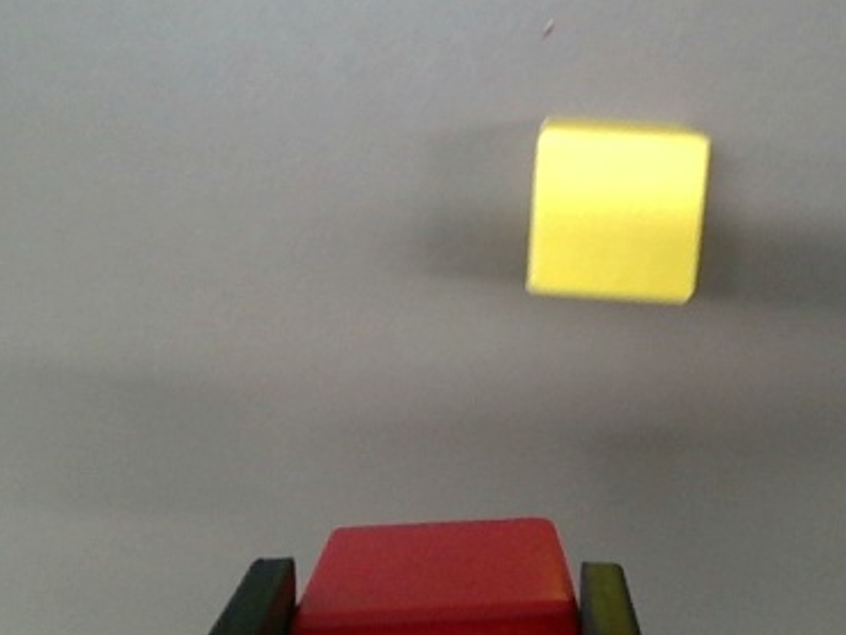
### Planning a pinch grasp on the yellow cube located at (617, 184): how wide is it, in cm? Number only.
5.0

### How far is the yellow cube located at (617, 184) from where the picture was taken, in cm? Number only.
26.3

